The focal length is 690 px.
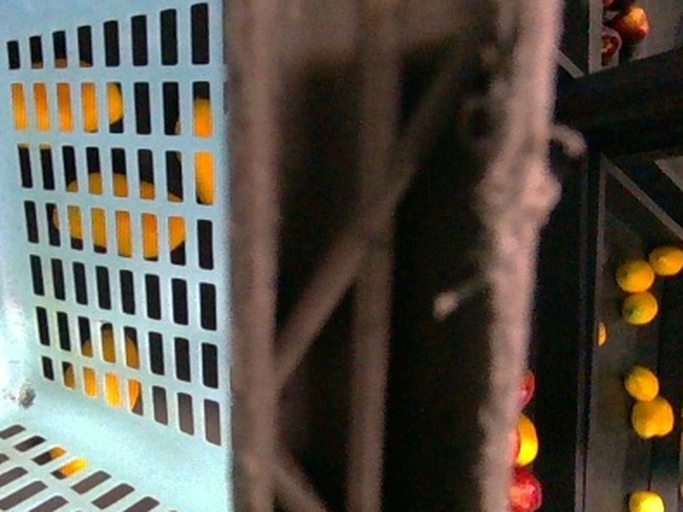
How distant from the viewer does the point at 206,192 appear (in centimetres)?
26.8

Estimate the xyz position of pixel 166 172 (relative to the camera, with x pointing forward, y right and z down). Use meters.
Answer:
(0.273, -0.070, -0.034)

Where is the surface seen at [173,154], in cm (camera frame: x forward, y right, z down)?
(27.3, -6.7, -4.0)

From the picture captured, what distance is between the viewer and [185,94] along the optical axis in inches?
10.13

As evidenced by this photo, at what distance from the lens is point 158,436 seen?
0.30 meters

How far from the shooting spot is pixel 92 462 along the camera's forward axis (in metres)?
0.31

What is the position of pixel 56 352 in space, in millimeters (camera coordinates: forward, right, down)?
(331, -143, 48)

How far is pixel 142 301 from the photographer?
0.957 feet

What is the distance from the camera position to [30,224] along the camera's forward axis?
32.5 centimetres

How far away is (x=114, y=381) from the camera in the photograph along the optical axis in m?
0.32

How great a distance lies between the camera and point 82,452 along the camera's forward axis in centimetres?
31.9

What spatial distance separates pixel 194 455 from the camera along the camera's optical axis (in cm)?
29.4
